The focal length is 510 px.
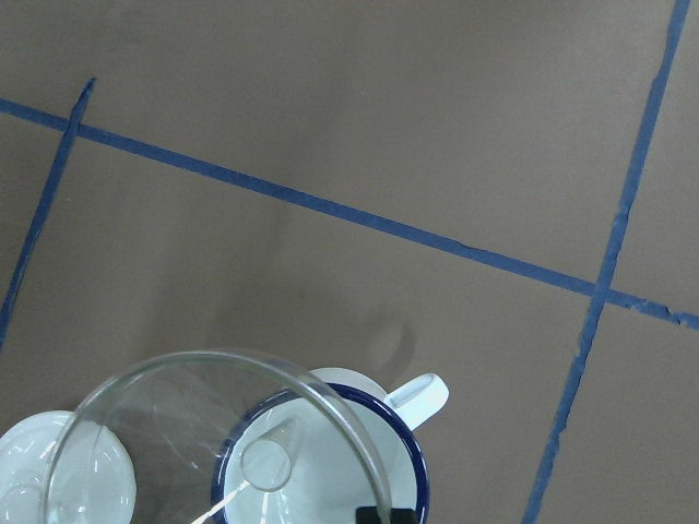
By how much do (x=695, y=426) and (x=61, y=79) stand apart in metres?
0.519

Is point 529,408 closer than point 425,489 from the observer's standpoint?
No

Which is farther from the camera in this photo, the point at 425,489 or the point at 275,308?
the point at 275,308

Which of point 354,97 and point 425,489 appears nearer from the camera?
point 425,489

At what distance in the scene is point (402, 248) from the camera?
0.361 m

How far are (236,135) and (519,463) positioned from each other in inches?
12.11

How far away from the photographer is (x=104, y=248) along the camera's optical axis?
0.371m

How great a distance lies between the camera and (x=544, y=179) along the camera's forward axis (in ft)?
1.179

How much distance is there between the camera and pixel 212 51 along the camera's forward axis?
1.230ft

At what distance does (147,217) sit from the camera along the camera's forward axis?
0.371m

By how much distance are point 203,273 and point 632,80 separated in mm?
337

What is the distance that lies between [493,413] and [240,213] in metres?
0.228

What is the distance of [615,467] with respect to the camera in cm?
34.9

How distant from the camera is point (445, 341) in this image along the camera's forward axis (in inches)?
14.07

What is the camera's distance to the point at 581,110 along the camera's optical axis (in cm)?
36.1

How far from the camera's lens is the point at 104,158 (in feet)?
1.226

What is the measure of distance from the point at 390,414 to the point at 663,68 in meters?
0.313

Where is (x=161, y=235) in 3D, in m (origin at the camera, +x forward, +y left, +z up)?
(0.370, 0.137, 0.021)

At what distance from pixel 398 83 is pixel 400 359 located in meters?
0.199

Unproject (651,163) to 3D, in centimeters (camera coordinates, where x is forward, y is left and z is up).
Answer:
(35.7, -21.3, 7.1)

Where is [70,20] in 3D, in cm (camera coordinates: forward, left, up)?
(38.1, 21.1, 18.4)
